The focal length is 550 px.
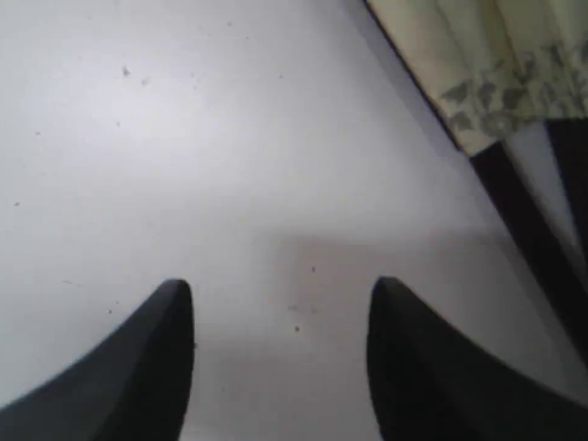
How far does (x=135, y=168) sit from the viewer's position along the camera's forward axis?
0.550 ft

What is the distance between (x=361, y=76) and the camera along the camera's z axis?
0.161 meters

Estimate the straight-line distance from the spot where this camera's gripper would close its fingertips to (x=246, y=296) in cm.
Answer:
5.8

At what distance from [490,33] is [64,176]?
13.3 cm

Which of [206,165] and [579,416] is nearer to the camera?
[579,416]

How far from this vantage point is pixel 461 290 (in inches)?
7.06

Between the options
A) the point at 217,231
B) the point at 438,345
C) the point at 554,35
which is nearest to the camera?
the point at 438,345

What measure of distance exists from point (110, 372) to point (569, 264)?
14.7 centimetres

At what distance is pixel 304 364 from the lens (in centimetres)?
18.6

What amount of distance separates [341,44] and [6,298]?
5.25 inches

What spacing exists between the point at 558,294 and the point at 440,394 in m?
0.120

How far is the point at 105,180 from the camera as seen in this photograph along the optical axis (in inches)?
6.64

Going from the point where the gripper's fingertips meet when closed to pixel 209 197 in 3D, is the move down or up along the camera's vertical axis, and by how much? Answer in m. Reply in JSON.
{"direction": "up", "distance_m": 0.029}

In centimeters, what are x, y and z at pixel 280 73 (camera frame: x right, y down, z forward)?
(-0.4, -4.3, 16.0)

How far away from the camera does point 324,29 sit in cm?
15.7

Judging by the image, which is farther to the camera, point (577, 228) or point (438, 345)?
point (577, 228)

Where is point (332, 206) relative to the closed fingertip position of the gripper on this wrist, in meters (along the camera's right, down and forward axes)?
(0.015, -0.027, 0.049)

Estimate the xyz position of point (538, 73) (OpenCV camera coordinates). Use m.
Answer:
(0.068, -0.041, 0.156)

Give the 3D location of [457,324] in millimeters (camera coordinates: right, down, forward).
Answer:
(52, 33, 182)

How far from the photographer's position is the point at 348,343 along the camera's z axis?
184 millimetres

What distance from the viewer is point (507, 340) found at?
184 millimetres

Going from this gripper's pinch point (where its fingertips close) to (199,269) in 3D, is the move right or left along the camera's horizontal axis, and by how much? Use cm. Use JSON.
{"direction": "left", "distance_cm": 2.7}

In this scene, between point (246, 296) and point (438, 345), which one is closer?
point (438, 345)

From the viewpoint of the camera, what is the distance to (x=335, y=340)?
0.603 ft

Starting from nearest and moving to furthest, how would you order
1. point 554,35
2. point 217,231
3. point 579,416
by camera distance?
point 579,416 → point 554,35 → point 217,231

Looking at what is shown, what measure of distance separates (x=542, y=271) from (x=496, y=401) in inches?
4.59
